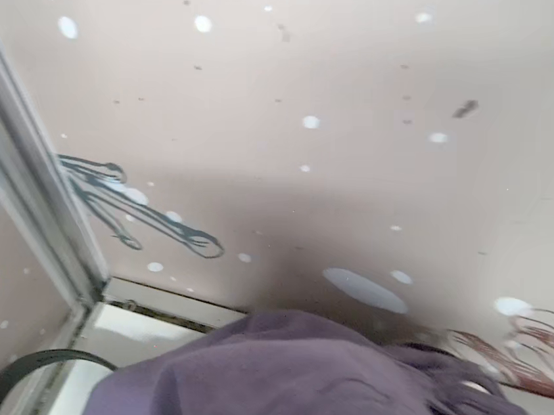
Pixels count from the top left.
<question>Distance from camera to the spot at pixel (364,226) minus distance to the spot at pixel (52,23): what is it?
[A] 105 mm
[B] 262 mm
[C] 166 mm
[D] 67 mm</question>
<answer>D</answer>
<question>From where the camera stands, is the spot at pixel (535,349) or the spot at pixel (225,8) closer?
[A] the spot at pixel (535,349)
[B] the spot at pixel (225,8)</question>
<answer>B</answer>
<question>Please determine how far apart the spot at pixel (535,349) and the spot at pixel (253,264) are.
[A] 98 mm
[B] 204 mm
[C] 47 mm</question>
<answer>B</answer>
<question>Give me the depth of the spot at pixel (326,247).
[A] 168 mm
[B] 347 mm</question>
<answer>B</answer>
